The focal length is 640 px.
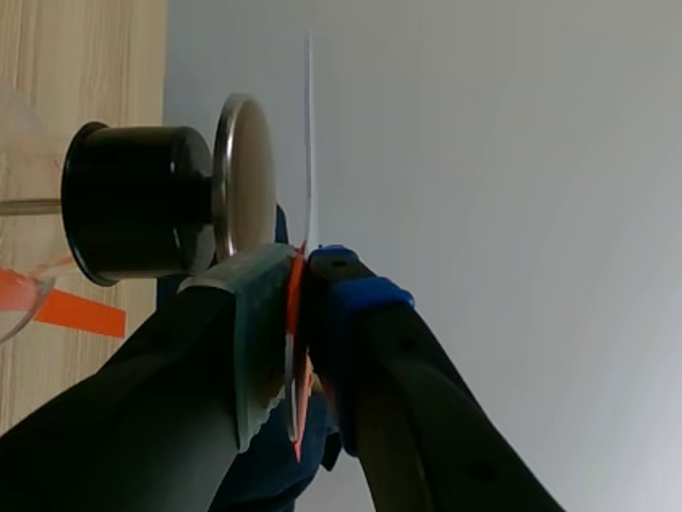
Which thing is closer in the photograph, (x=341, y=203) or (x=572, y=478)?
(x=341, y=203)

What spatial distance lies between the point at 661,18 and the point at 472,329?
0.60 metres

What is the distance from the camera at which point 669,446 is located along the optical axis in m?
1.29

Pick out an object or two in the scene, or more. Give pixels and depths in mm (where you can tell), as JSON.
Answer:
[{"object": "white disc", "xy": [311, 130]}, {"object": "metal plate", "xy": [242, 179], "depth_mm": 143}, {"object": "black stopper", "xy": [133, 201], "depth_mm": 139}]

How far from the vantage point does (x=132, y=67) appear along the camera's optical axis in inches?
19.24

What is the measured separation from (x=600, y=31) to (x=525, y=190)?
10.47 inches

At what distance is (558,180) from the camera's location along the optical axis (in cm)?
103.0

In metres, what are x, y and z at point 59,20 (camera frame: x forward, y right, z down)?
(0.377, -0.167, -0.140)

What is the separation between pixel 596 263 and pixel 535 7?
1.467ft

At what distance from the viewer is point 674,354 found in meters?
1.18

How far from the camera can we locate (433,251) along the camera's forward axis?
3.610 feet

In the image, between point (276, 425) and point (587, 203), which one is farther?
point (587, 203)

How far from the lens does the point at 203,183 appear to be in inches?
5.80

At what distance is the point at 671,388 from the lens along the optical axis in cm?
121.5

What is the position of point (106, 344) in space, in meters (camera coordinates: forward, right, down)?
(0.422, -0.155, 0.058)

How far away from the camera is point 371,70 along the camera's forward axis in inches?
38.12

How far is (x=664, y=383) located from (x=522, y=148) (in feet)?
1.90

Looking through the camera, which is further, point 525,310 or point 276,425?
point 525,310
